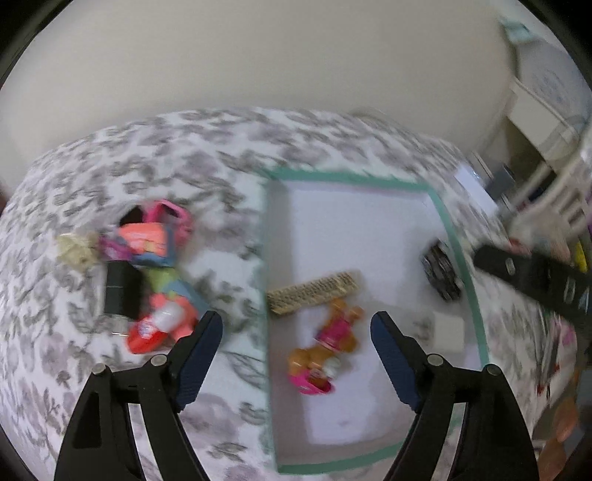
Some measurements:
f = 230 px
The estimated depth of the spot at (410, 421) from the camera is 156 mm.
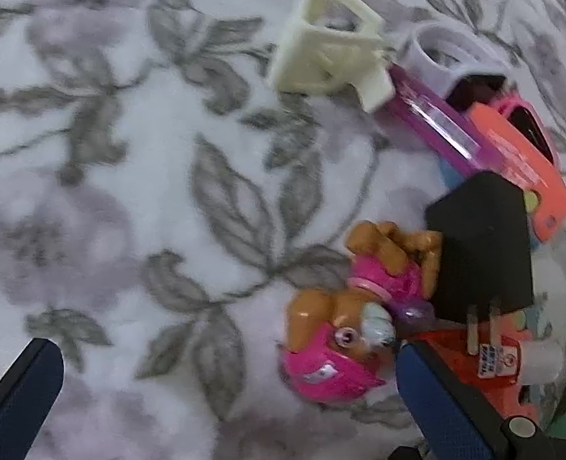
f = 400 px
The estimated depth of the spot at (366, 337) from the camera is 129 mm.
